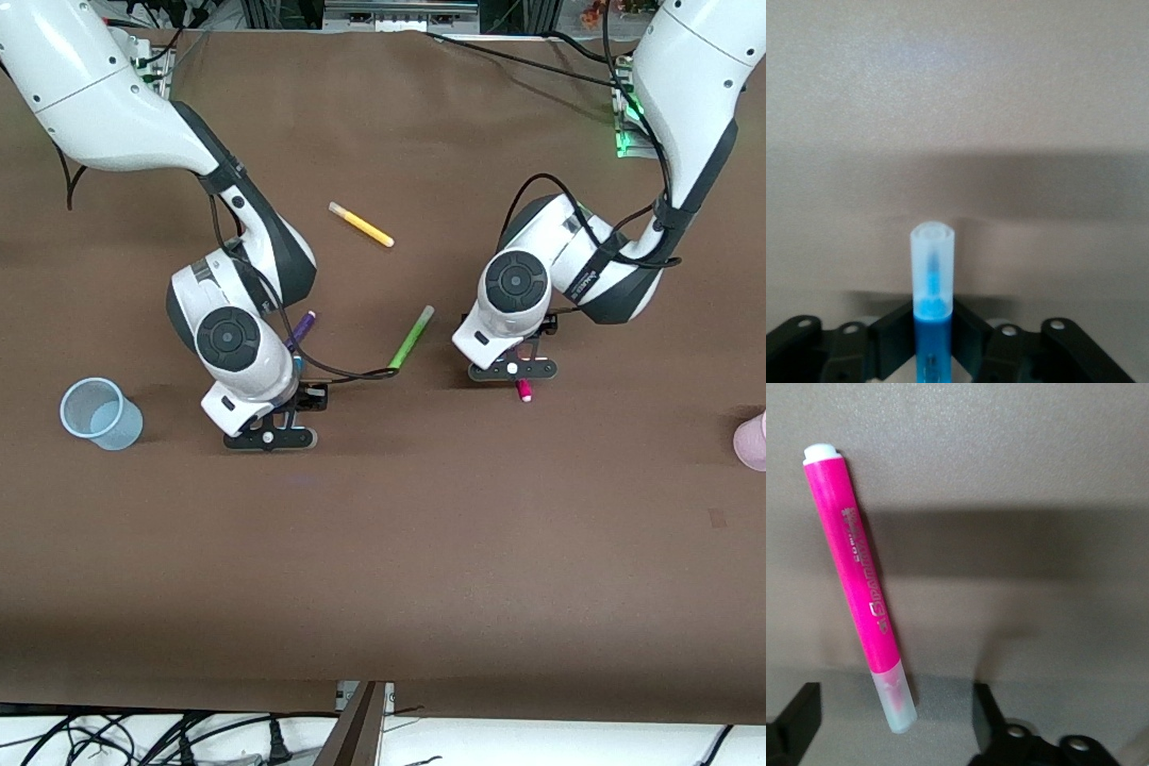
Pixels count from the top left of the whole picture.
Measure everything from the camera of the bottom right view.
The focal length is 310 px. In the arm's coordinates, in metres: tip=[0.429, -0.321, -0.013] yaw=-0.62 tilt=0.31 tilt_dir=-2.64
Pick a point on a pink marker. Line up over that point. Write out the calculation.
Pink marker: at (859, 583)
Spot straight below the gripper: (896, 694)
Error right in the image ≈ -0.010 m
Error up in the image ≈ 0.069 m
Image right, in the arm's axes = (cos(yaw), sin(yaw)) = (cos(-0.62), sin(-0.62)) = (0.814, -0.581)
Image up, in the arm's axes = (-sin(yaw), cos(yaw)) = (0.581, 0.814)
Move = error right × image right + error up × image up = -0.010 × (0.814, -0.581) + 0.069 × (0.581, 0.814) = (0.032, 0.062) m
New position = tip + move = (0.429, -0.321) + (0.032, 0.062) = (0.461, -0.259) m
Length of the move = √(0.032² + 0.062²) = 0.070 m
Lined up before the move (within 0.02 m)? 0.070 ≥ 0.02, so no
